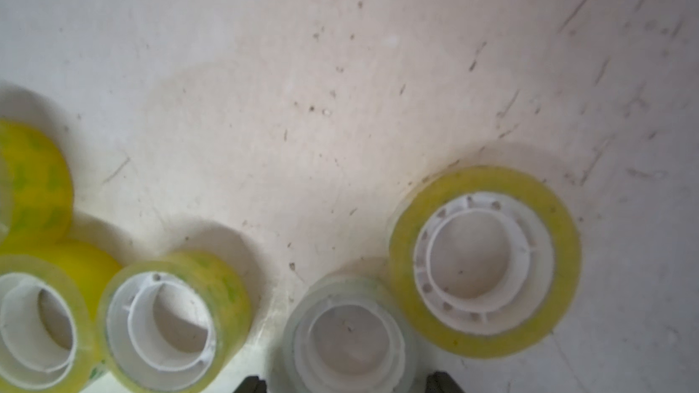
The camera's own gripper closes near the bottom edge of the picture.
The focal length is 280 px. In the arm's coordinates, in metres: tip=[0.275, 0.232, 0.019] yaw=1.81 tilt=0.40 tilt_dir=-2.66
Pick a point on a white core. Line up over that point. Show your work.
White core: at (24, 319)
Spot straight below the gripper: (345, 389)
Error right in the image ≈ -0.114 m
Error up in the image ≈ 0.019 m
Image right, in the arm's axes = (cos(yaw), sin(yaw)) = (cos(1.81), sin(1.81)) = (-0.237, 0.972)
Image up, in the arm's axes = (-sin(yaw), cos(yaw)) = (-0.972, -0.237)
Move = error right · image right + error up · image up = -0.114 · (-0.237, 0.972) + 0.019 · (-0.972, -0.237) = (0.009, -0.115) m
Target = tip + move = (0.275, 0.232) + (0.009, -0.115) = (0.284, 0.117) m
Distance to move = √(0.009² + (-0.115)²) = 0.115 m
Lined up before moving (within 0.02 m)? 0.115 ≥ 0.02, so no
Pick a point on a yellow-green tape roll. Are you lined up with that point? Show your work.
Yellow-green tape roll: at (173, 329)
Spot straight below the gripper: (345, 389)
Error right in the image ≈ -0.062 m
Error up in the image ≈ 0.016 m
Image right, in the arm's axes = (cos(yaw), sin(yaw)) = (cos(1.81), sin(1.81)) = (-0.237, 0.972)
Image up, in the arm's axes = (-sin(yaw), cos(yaw)) = (-0.972, -0.237)
Move = error right · image right + error up · image up = -0.062 · (-0.237, 0.972) + 0.016 · (-0.972, -0.237) = (-0.001, -0.064) m
Target = tip + move = (0.275, 0.232) + (-0.001, -0.064) = (0.274, 0.168) m
Distance to move = √((-0.001)² + (-0.064)²) = 0.064 m
Lined up (within 0.02 m)? 0.064 ≥ 0.02, so no
